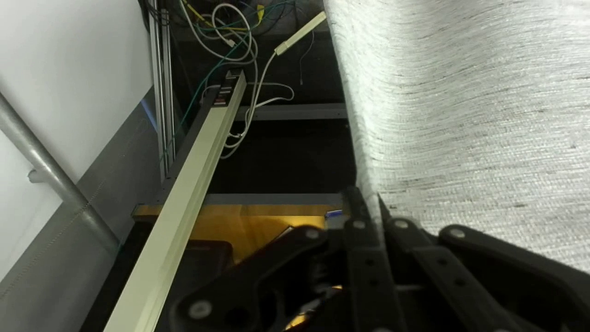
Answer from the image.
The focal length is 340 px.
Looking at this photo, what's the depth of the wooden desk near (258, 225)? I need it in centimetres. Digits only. 104.3
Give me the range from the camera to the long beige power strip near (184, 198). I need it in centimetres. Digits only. 97.7
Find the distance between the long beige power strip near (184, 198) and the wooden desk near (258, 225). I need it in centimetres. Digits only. 23.5
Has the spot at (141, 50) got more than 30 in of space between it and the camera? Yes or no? yes
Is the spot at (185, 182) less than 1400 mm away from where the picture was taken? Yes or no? yes
